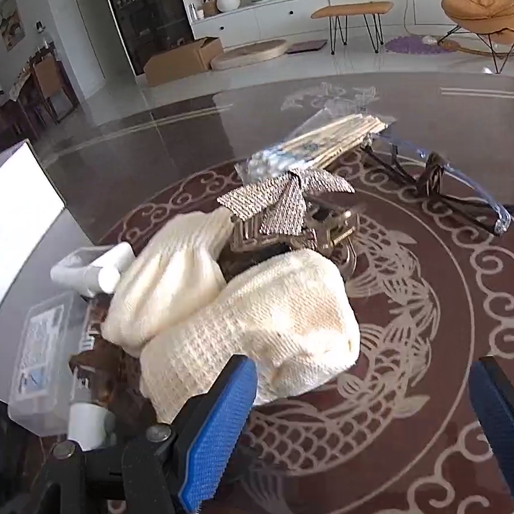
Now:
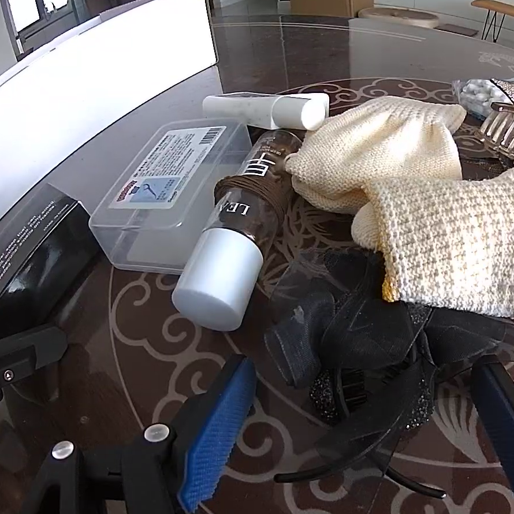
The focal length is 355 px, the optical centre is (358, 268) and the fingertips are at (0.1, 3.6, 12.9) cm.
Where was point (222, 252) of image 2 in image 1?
[81, 421]
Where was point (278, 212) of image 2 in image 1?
[111, 369]
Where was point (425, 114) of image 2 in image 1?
[188, 240]
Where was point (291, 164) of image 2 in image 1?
[104, 333]
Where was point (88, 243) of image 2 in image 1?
[16, 429]
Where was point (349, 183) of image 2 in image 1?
[140, 337]
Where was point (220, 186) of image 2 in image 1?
[71, 363]
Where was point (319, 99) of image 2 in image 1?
[112, 261]
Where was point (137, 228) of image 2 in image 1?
[40, 411]
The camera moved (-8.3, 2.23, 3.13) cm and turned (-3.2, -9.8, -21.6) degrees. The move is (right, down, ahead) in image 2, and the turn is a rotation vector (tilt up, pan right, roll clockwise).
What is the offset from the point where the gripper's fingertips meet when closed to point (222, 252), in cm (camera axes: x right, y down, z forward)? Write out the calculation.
Match in image 1: (81, 421)
Lens distortion: too large to triangulate
Depth by eye ≈ 11.7 cm
Right of the camera ≈ -4.8 cm
Down from the camera ≈ -0.5 cm
From the fingertips = (right, down, depth) - fingertips = (-4.8, -0.5, 11.7) - (0.1, 3.6, 12.9) = (-4.9, -4.1, -1.2) cm
Between the fingers? no
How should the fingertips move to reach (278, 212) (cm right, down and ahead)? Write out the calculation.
Match in image 1: (111, 369)
Lens distortion: too large to triangulate
Depth by eye ≈ 14.6 cm
Right of the camera = (x - centre x) · depth / focal length = (278 - 358) · 14.6 / 355 = -3.3 cm
Down from the camera = (y - centre y) · depth / focal length = (212 - 268) · 14.6 / 355 = -2.3 cm
From the fingertips = (right, down, depth) - fingertips = (-3.3, -2.3, 14.6) - (0.1, 3.6, 12.9) = (-3.4, -5.9, 1.7) cm
Between the fingers? no
